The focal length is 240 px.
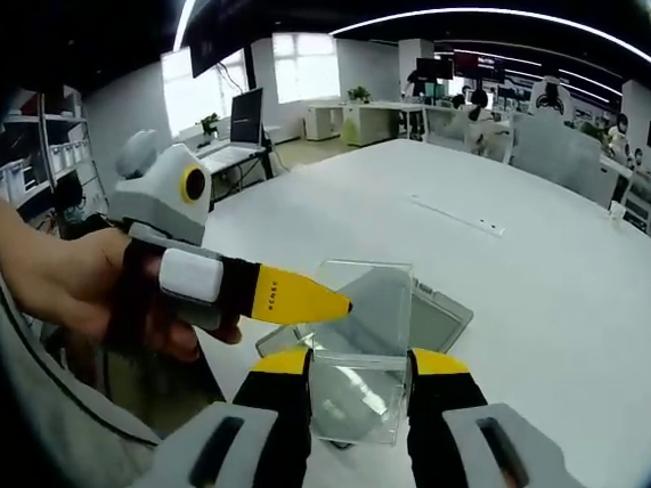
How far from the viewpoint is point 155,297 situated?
0.114 metres

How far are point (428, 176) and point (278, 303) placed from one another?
770 mm

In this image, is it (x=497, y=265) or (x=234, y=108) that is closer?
(x=497, y=265)

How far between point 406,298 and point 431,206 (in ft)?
1.692

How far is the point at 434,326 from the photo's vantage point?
28.6cm

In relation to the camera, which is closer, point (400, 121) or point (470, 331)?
point (470, 331)

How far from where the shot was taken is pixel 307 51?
12.868ft

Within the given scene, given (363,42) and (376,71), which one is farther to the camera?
(376,71)

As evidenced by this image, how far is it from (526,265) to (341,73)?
5736mm

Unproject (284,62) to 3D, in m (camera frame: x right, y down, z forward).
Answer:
(-0.953, -3.680, 3.836)

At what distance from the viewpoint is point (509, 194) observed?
1.915ft

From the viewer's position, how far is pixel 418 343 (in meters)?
0.269

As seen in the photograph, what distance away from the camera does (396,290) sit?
0.403ft

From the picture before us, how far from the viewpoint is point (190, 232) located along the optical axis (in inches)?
6.19

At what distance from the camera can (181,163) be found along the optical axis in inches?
5.29

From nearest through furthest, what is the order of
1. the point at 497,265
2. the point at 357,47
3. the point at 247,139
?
1. the point at 497,265
2. the point at 247,139
3. the point at 357,47

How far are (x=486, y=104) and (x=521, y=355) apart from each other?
2.379m

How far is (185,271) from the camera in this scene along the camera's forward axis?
0.321ft

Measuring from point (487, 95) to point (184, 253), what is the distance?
2630 mm

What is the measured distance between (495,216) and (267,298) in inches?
23.95

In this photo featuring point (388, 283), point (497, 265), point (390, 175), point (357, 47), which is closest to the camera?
point (388, 283)

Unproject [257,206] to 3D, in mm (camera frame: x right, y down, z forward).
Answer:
(-206, -110, 696)

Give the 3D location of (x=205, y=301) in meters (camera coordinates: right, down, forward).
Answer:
(-0.057, 0.027, 0.101)
